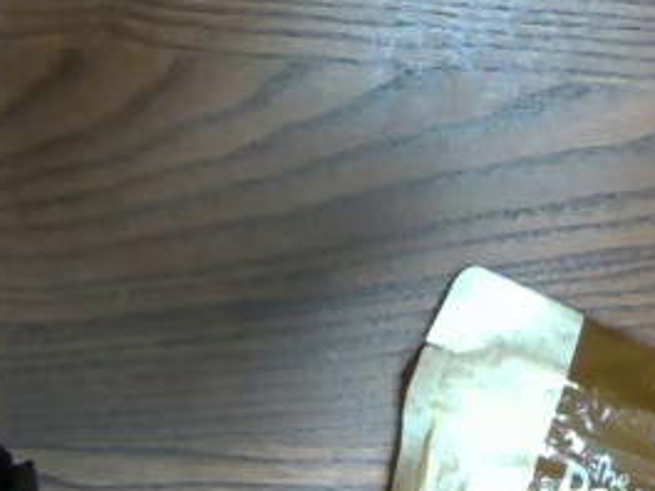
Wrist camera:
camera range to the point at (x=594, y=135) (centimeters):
23.9
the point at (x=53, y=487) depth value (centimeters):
26.2
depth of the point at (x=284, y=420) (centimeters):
25.9
